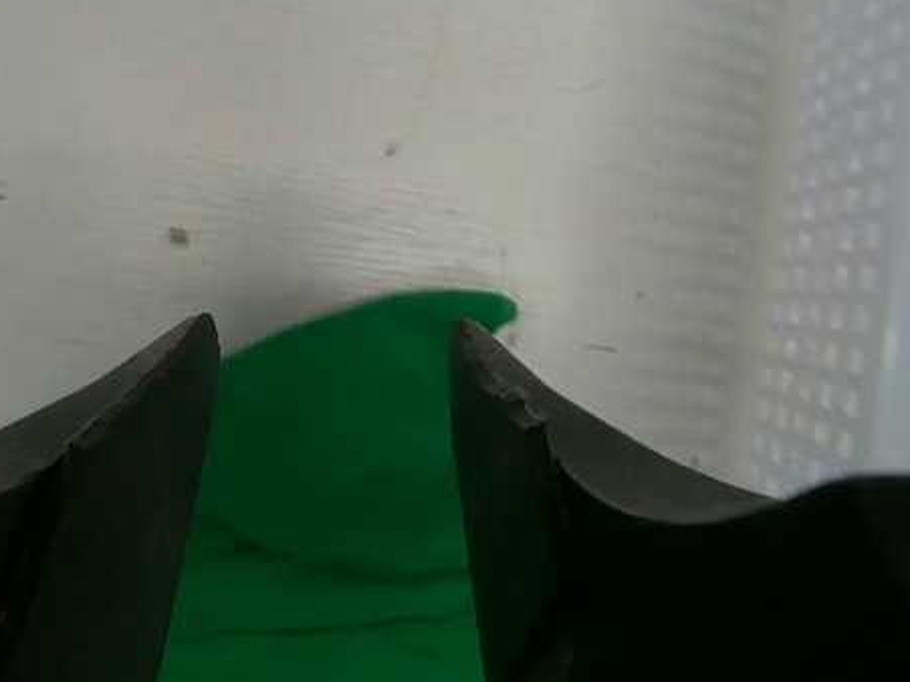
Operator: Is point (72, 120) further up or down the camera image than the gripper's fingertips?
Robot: In the camera image, point (72, 120) appears further up.
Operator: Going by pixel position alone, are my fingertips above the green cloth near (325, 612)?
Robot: Yes.
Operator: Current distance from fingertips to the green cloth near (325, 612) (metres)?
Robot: 0.144 m away.
